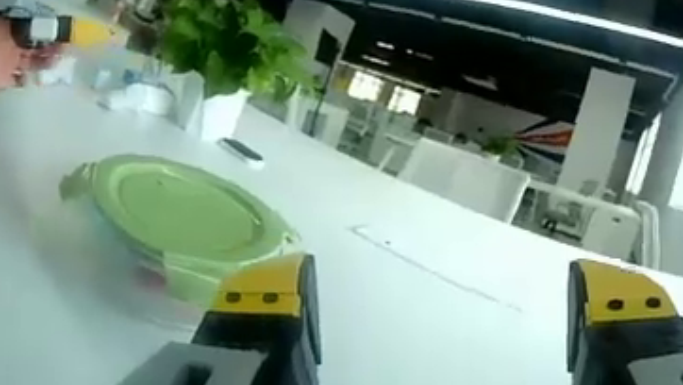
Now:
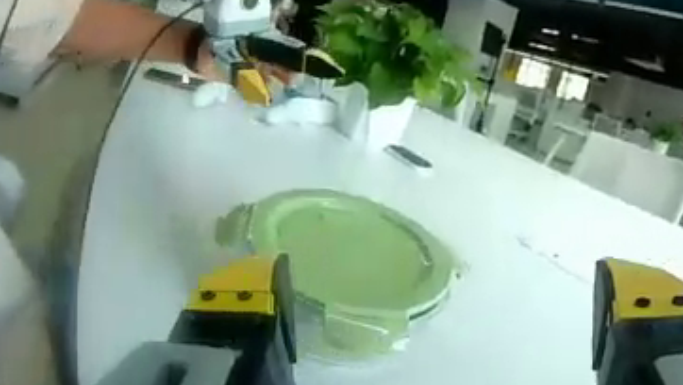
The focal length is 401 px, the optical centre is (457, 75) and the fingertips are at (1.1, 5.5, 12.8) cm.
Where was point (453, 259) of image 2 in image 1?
[284, 224]
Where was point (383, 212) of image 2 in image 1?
[218, 183]
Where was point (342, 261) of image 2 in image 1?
[179, 221]
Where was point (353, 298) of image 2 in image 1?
[188, 249]
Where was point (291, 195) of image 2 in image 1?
[130, 159]
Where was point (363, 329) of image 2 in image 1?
[196, 278]
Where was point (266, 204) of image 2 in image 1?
[107, 165]
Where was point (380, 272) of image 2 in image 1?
[214, 232]
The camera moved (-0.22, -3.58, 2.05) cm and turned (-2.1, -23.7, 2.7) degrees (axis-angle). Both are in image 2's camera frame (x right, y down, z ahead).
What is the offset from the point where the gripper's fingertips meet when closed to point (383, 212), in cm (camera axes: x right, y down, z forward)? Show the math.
Match in image 1: (218, 183)
Lens distortion: too large to triangulate
Depth ~ 35.4 cm
Right of the camera ~ -6.9 cm
Down from the camera ~ 12.7 cm
From the fingertips = (right, down, depth) - fingertips = (-6.9, 12.7, 35.4) - (1.1, 5.5, 12.8) = (-8.0, 7.2, 22.6) cm
Between the fingers? no
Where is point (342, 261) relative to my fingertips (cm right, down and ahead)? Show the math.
Match in image 1: (179, 221)
Lens distortion: too large to triangulate
Depth ~ 26.1 cm
Right of the camera ~ -8.4 cm
Down from the camera ~ 13.5 cm
From the fingertips = (right, down, depth) - fingertips = (-8.4, 13.5, 26.1) - (1.1, 5.5, 12.8) = (-9.5, 8.0, 13.3) cm
Between the fingers? no
